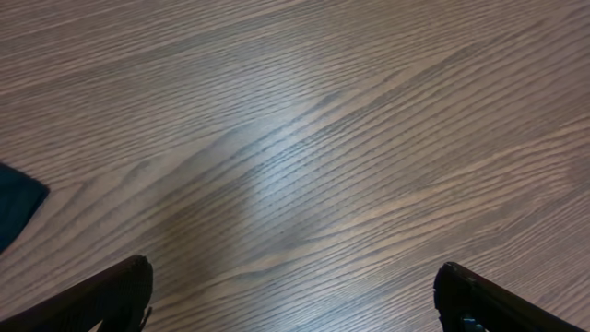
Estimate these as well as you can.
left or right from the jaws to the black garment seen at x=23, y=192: left
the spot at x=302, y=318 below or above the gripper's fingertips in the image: below
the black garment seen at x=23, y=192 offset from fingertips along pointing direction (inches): 5.4
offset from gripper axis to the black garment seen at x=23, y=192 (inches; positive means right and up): (-8.7, -2.1)
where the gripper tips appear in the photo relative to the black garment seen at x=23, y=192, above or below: below
